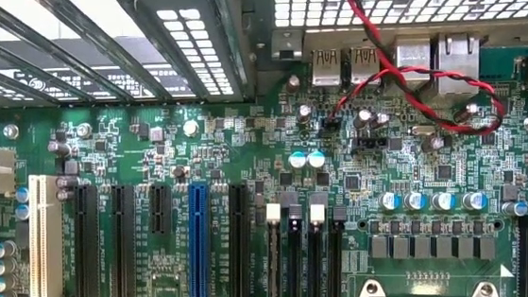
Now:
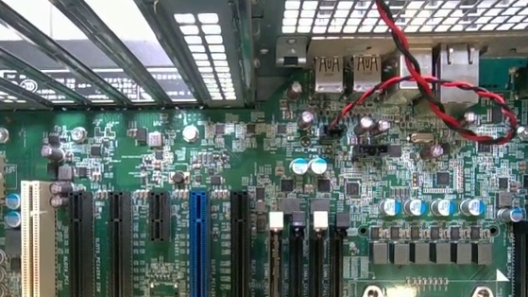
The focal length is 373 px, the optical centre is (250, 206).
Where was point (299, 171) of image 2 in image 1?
[297, 165]
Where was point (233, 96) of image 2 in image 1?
[230, 91]
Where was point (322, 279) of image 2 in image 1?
[321, 273]
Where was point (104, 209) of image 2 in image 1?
[108, 202]
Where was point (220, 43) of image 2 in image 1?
[206, 38]
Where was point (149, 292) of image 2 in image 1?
[151, 284]
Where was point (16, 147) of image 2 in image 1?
[25, 143]
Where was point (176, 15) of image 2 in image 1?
[158, 12]
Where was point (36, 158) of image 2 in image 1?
[44, 153]
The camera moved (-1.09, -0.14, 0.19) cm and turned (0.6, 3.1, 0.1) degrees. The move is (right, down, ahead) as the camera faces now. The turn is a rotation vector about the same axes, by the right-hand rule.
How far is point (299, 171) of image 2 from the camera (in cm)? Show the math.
Match in image 1: (297, 165)
Lens distortion: small
Corrected for the turn = (297, 165) rotated by (-0.6, -3.1, -0.1) degrees = (277, 169)
Shift in x = 277 − 299 = -22 px
Pixels from centre = 277 − 250 = 27 px
Depth = (focal length × move right − pixels from centre × move ahead) / shift = (373 × (-1.09) − 27 × 0.19) / (-22) = (-406.57 − 5.13) / (-22) = -411.7 / (-22) = 18.7 cm
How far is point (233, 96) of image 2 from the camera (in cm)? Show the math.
Match in image 1: (230, 91)
Lens distortion: small
Corrected for the turn = (230, 91) rotated by (-0.6, -3.1, -0.1) degrees = (210, 95)
Shift in x = 210 − 233 = -23 px
Pixels from centre = 210 − 250 = -40 px
Depth = (focal length × move right − pixels from centre × move ahead) / shift = (373 × (-1.09) − (-40) × 0.19) / (-23) = (-406.57 − (-7.6)) / (-23) = -398.97 / (-23) = 17.3 cm
